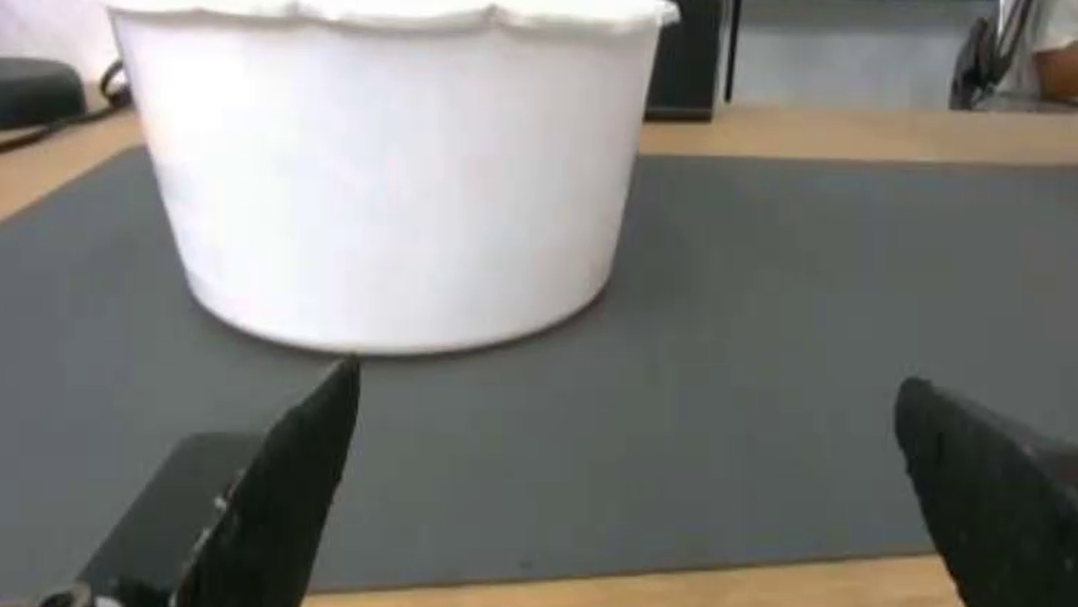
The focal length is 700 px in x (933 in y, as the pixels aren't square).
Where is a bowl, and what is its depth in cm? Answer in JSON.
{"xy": [384, 162], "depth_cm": 23.1}
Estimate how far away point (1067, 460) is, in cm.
9.5
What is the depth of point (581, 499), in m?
0.21
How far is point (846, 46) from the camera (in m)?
3.02
